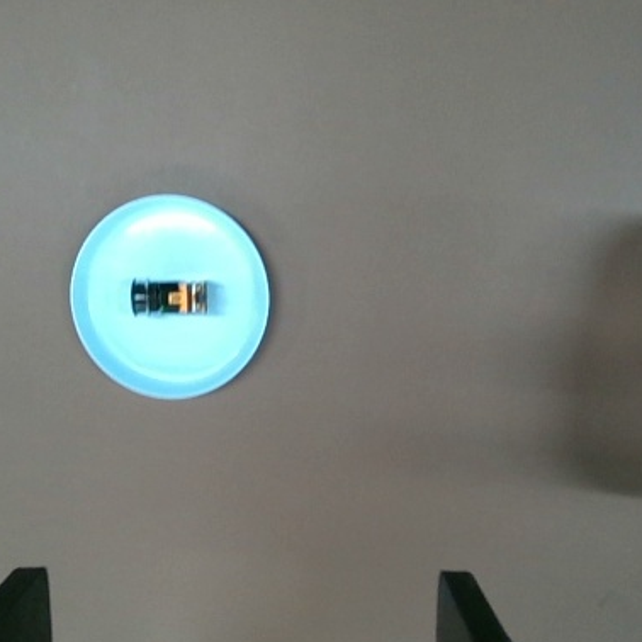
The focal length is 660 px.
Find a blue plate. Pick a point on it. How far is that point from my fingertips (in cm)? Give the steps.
Where the fingertips would meet: at (244, 607), depth: about 16.4 cm
Blue plate: at (157, 236), depth: about 60.4 cm
Ahead = object depth - fingertip depth = 60.4 - 16.4 = 44.0 cm
Right of the fingertips: about -10.8 cm
Down from the fingertips: about -17.4 cm
Total distance = sqrt(ahead^2 + right^2 + down^2) = sqrt(44.0^2 + (-10.8)^2 + (-17.4)^2) = 48.5 cm
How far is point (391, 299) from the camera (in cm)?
60.3
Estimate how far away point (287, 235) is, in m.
0.601
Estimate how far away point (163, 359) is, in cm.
62.5
